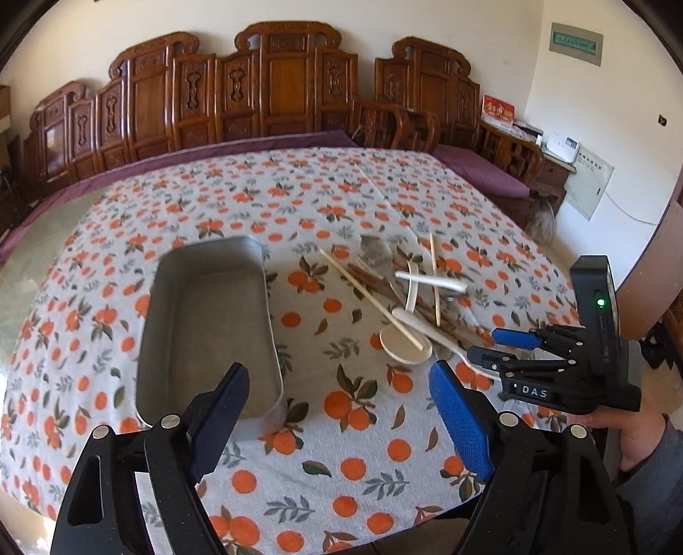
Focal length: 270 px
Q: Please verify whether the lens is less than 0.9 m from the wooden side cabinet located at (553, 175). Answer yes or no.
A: no
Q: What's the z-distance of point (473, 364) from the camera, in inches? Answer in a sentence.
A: Relative to the camera, point (473, 364) sits at a depth of 10.3 in.
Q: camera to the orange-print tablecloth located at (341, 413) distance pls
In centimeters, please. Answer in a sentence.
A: The depth of the orange-print tablecloth located at (341, 413) is 21.9 cm.
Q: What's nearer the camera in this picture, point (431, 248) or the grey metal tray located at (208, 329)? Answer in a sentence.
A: Between point (431, 248) and the grey metal tray located at (208, 329), the lens is nearest to the grey metal tray located at (208, 329).
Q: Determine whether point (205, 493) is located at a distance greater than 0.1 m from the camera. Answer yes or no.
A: yes
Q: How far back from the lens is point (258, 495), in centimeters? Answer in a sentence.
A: Seen from the camera, point (258, 495) lies at a depth of 15.6 cm.
